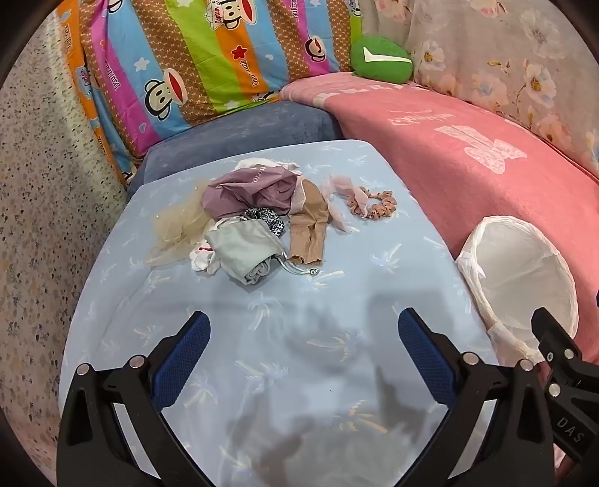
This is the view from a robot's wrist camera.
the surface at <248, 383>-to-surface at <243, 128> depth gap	0.536 m
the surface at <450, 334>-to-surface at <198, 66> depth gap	0.446 m
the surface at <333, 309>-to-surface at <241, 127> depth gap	0.495 m
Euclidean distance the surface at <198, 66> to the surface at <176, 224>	0.810 m
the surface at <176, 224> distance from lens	0.303 m
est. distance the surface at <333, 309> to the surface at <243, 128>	0.735 m
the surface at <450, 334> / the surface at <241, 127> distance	0.849 m
